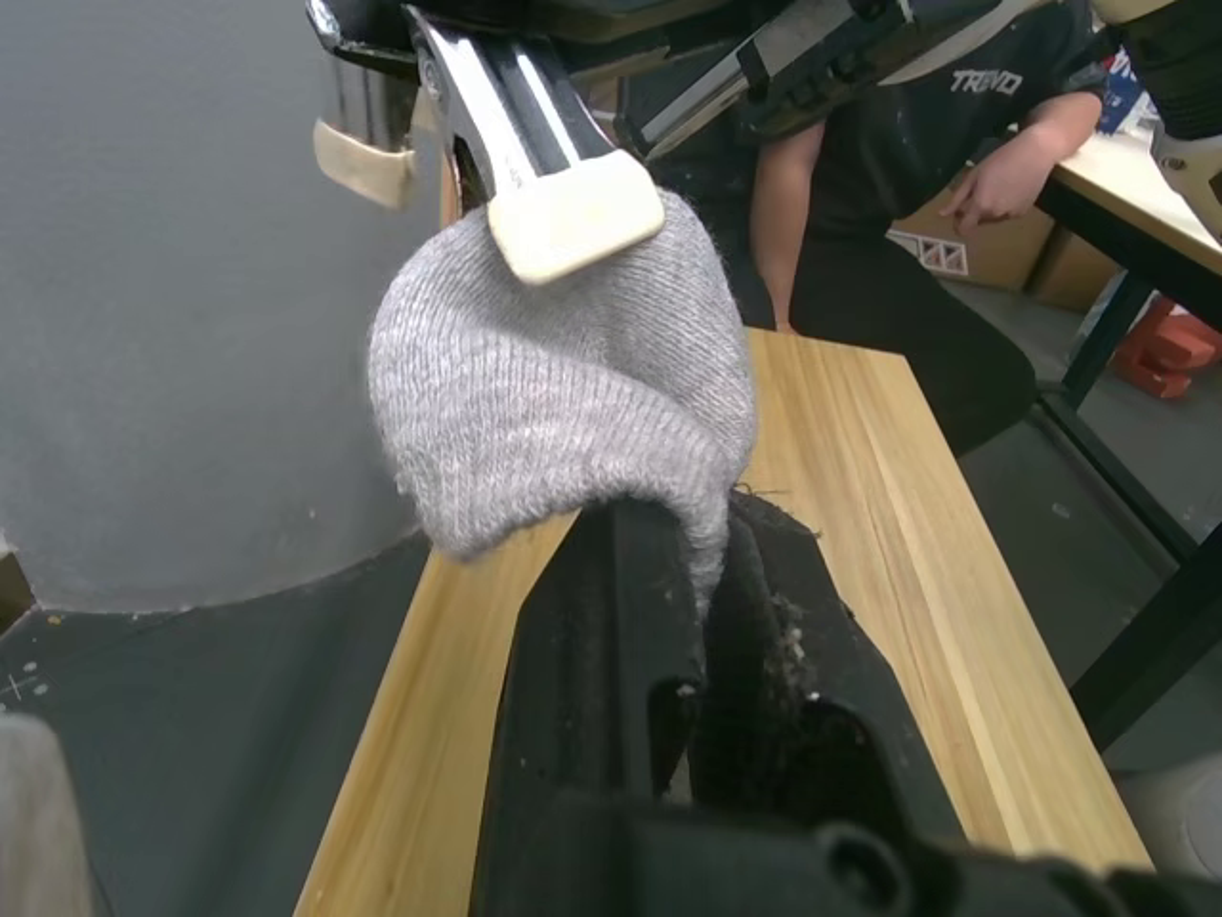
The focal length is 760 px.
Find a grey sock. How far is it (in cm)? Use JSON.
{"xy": [531, 402], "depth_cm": 7.8}
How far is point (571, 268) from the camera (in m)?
0.083
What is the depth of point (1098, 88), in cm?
88.8
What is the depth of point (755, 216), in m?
0.912
